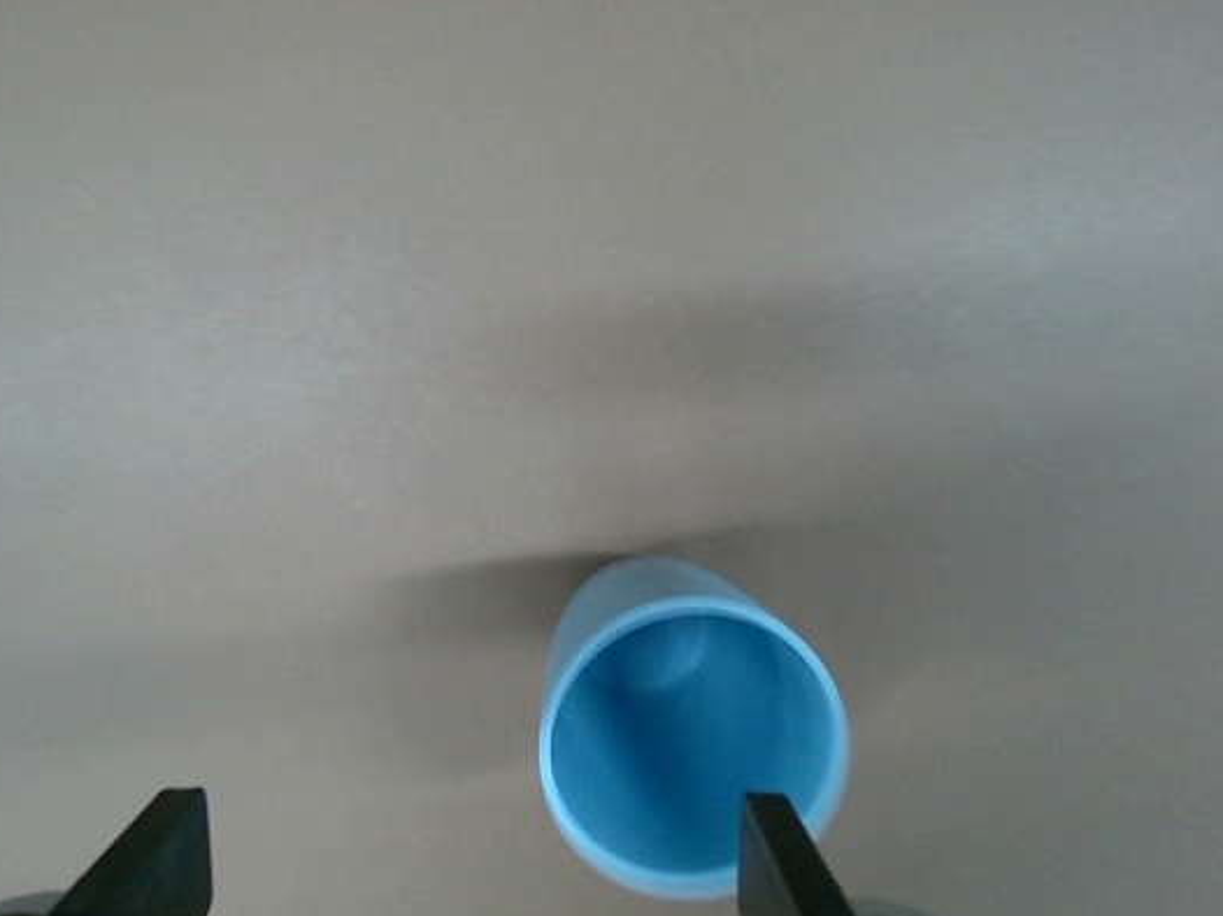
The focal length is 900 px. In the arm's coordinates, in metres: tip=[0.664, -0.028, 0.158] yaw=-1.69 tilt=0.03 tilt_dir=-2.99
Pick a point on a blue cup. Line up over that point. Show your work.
Blue cup: at (694, 752)
Going straight down, the gripper lands at: (497, 626)
Gap right in the image ≈ 0.063 m
Gap up in the image ≈ -0.034 m
Image right, in the arm's axes = (cos(yaw), sin(yaw)) = (cos(-1.69), sin(-1.69)) = (-0.119, -0.993)
Image up, in the arm's axes = (-sin(yaw), cos(yaw)) = (0.993, -0.119)
Move = gap right × image right + gap up × image up = 0.063 × (-0.119, -0.993) + (-0.034) × (0.993, -0.119) = (-0.041, -0.059) m
Goal = tip + move = (0.664, -0.028) + (-0.041, -0.059) = (0.623, -0.087) m
Length of the move = √((-0.041)² + (-0.059)²) = 0.072 m
Lined up to begin with (within 0.02 m)? 0.072 ≥ 0.02, so no
